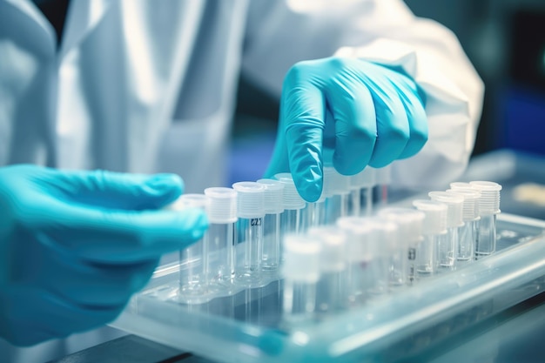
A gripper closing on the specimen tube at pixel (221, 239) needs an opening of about 0.6 in.
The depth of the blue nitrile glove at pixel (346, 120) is 25.1 in.
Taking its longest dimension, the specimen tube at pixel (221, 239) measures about 2.4 in.
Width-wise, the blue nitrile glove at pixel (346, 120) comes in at 3.7 in.
